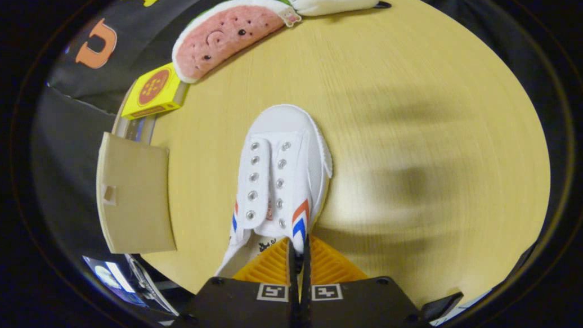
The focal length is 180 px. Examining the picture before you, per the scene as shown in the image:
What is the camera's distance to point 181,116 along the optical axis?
35.5 centimetres

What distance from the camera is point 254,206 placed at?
15.6cm

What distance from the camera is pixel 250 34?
24.9 cm

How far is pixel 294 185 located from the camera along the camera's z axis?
6.05 inches

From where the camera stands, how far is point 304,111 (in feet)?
0.625

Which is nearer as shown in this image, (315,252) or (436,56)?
(315,252)

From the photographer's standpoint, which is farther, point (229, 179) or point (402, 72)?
point (229, 179)

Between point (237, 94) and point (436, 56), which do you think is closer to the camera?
point (436, 56)

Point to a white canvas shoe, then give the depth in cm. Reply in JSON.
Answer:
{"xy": [279, 176], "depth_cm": 16.5}

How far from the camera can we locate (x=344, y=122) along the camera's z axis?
0.190 meters

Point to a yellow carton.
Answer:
(156, 92)

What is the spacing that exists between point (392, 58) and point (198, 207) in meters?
0.396

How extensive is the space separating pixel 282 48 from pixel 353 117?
0.697 ft

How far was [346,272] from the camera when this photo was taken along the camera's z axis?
8.6 centimetres

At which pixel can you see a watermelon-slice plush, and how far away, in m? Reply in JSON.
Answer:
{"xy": [229, 35], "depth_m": 0.239}

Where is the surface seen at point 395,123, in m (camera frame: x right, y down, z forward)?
(0.108, -0.048, 0.164)

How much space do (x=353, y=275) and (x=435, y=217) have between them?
0.377 feet

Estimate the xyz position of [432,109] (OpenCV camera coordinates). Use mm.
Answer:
(154, -68, 145)

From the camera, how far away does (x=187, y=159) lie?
1.018 feet

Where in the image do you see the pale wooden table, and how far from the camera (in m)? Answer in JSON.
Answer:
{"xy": [423, 120], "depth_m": 0.149}

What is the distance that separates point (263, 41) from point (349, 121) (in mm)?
285
